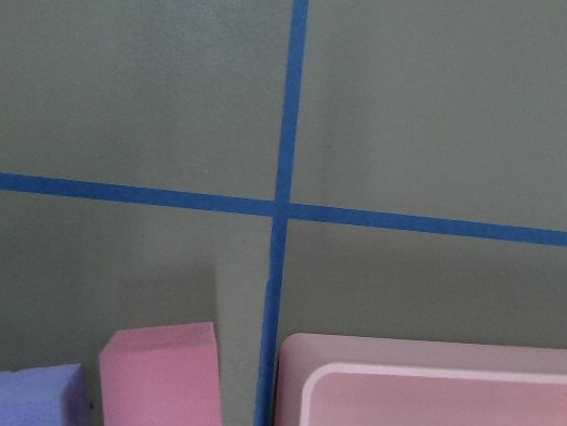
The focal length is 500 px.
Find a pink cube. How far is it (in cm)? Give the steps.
Location: (158, 371)
Opposite edges: (102, 401), (219, 391)
Size in pixels = sqrt((219 - 102)^2 + (401 - 391)^2) = 117 px
Actual size: about 6.0 cm
Depth = focal length * actual size / size in pixels = 500 * 6.0 / 117 = 25.6 cm
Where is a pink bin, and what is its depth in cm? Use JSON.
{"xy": [379, 416], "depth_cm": 32.1}
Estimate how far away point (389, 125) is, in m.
0.321
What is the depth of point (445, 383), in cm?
32.2
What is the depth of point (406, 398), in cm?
32.1
